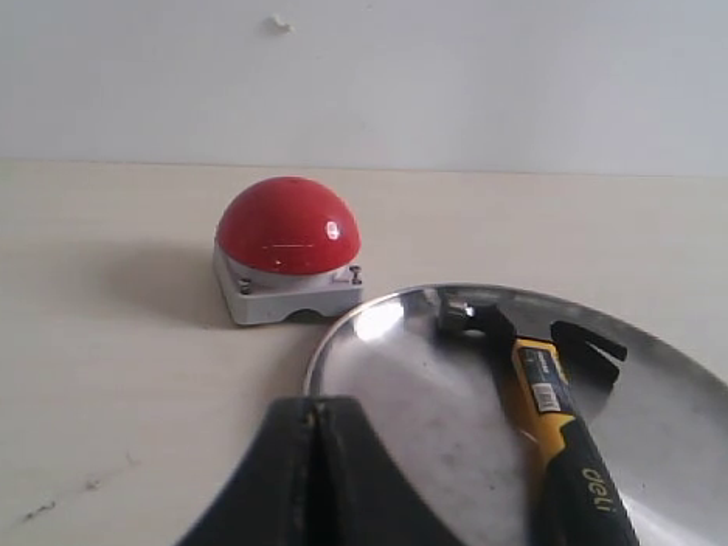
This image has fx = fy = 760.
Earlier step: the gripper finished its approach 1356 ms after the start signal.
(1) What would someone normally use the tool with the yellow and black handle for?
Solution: Driving in and pulling out nails
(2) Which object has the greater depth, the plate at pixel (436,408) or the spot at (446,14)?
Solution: spot at (446,14)
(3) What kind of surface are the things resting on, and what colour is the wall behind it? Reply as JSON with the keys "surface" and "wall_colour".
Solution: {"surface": "light-coloured tabletop", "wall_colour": "white"}
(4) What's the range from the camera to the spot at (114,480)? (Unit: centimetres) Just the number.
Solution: 34.7
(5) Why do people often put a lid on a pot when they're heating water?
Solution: A lid traps heat and steam, so the water boils faster.
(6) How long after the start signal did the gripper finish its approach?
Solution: 1356 ms
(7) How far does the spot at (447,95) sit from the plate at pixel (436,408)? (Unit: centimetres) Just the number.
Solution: 33.3
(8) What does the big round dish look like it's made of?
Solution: It seems to be made of shiny, silvery metal.
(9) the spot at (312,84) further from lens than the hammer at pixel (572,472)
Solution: yes
